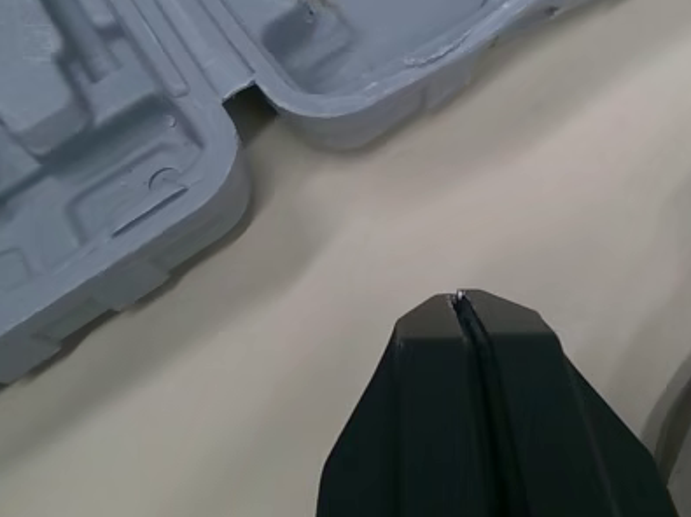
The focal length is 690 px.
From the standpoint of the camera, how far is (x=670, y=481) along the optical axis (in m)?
0.107

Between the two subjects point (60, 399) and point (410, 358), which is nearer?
point (410, 358)

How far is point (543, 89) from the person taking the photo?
0.152 meters

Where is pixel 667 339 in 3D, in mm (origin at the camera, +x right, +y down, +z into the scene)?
(61, 15, 126)

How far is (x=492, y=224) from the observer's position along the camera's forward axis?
14.0cm

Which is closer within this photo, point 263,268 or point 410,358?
point 410,358

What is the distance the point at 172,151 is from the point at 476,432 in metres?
0.106

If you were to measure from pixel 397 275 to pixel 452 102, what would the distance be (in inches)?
1.70

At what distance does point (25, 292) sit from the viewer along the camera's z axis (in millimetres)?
128

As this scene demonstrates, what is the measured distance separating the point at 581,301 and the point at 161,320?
0.084m

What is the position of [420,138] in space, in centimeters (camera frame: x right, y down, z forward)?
(1.7, -2.6, 14.9)

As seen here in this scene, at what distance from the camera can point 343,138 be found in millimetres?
143

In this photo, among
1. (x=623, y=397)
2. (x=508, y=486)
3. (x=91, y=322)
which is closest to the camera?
(x=508, y=486)

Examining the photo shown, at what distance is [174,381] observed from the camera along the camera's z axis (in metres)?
0.137

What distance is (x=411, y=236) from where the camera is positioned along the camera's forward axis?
5.53 inches

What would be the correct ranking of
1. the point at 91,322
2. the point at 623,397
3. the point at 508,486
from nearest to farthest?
the point at 508,486, the point at 623,397, the point at 91,322

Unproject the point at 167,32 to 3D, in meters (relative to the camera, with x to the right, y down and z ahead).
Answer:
(-0.039, -0.050, 0.153)

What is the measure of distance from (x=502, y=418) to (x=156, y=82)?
0.383 ft

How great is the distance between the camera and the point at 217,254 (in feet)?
0.482

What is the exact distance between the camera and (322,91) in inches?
6.04

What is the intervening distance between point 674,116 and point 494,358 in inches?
3.95

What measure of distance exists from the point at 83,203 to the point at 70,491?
58 mm
